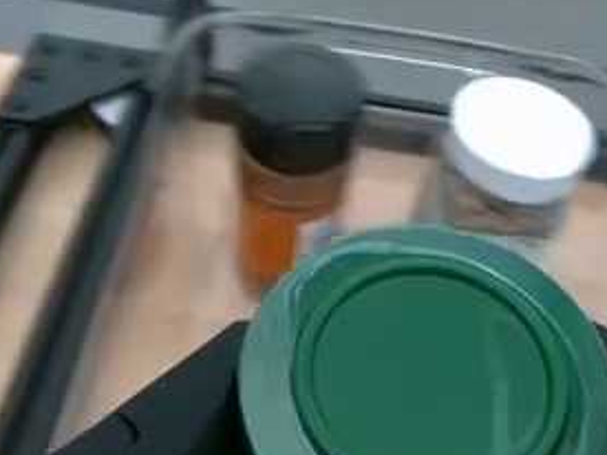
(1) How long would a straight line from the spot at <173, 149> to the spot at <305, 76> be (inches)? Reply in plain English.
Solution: The vector from the spot at <173, 149> to the spot at <305, 76> has a length of 5.2 inches.
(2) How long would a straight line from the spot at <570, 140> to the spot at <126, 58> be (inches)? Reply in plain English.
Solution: The vector from the spot at <570, 140> to the spot at <126, 58> has a length of 8.9 inches.
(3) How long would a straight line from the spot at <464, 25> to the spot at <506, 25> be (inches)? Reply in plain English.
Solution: The vector from the spot at <464, 25> to the spot at <506, 25> has a length of 4.4 inches.
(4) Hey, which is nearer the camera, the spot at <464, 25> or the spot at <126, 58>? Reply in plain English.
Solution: In the depth comparison of the spot at <464, 25> and the spot at <126, 58>, the closer one is the spot at <126, 58>.
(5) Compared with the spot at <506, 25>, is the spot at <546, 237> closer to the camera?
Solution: Yes
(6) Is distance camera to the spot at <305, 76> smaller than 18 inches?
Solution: Yes
